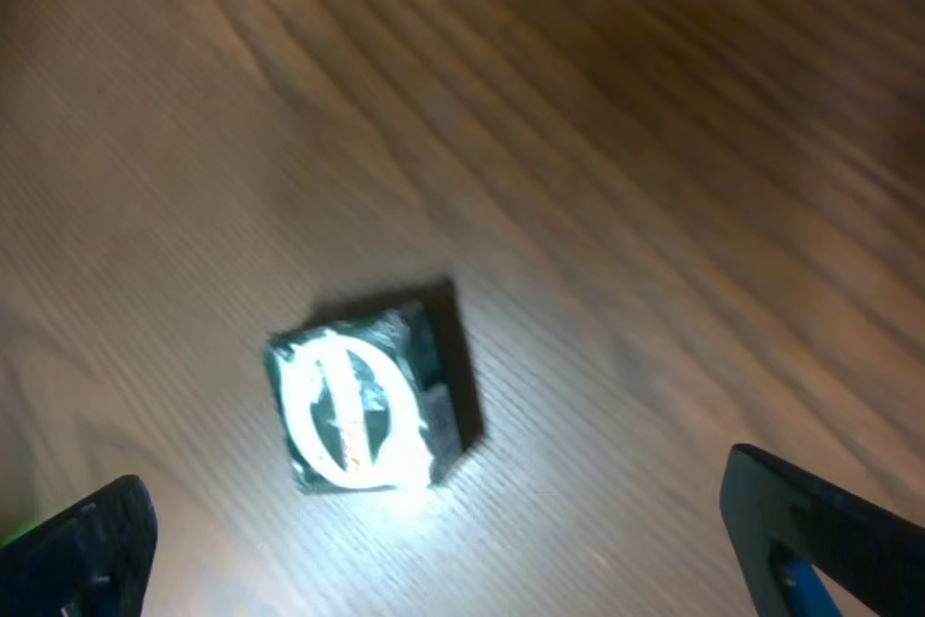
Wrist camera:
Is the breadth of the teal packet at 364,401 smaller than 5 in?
Yes

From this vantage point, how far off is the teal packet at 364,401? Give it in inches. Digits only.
7.8

